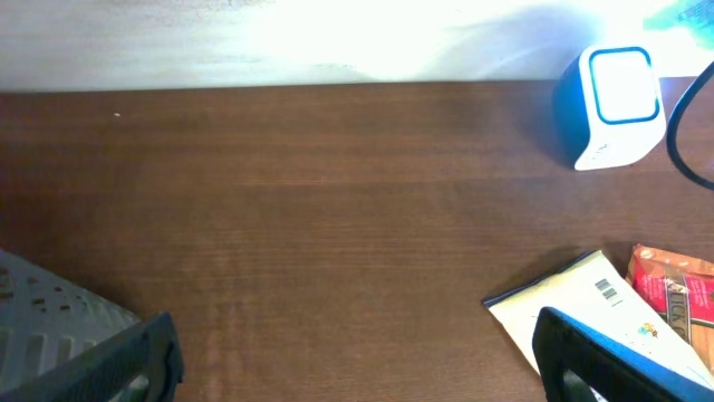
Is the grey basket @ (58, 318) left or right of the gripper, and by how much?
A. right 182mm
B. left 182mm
B
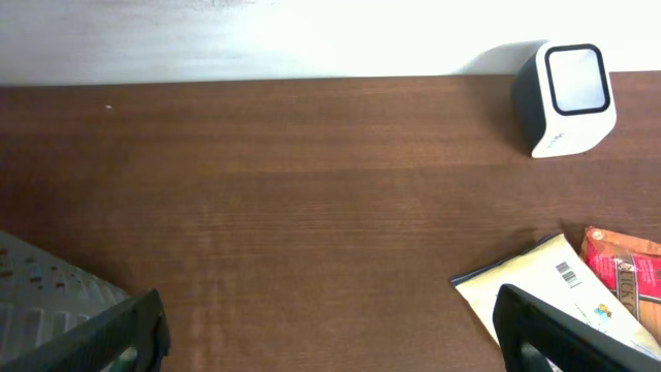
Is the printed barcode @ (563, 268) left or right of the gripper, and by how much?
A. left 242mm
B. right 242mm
B
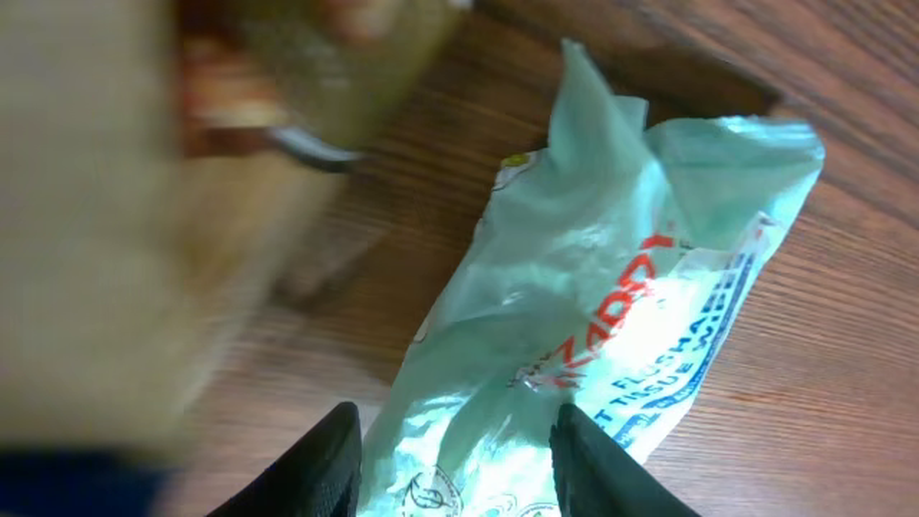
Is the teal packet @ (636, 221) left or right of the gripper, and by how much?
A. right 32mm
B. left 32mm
A
